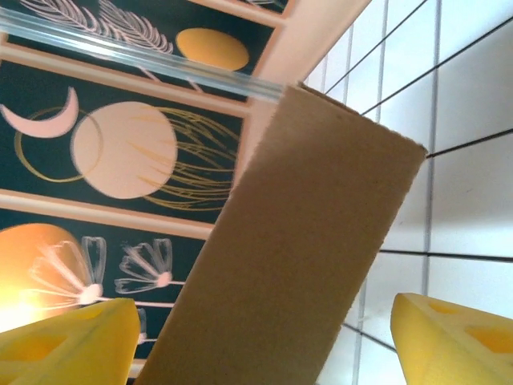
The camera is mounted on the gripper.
How far off are the gripper fingertips from the brown cardboard near (285, 258)?
=> Roughly 2.2 centimeters
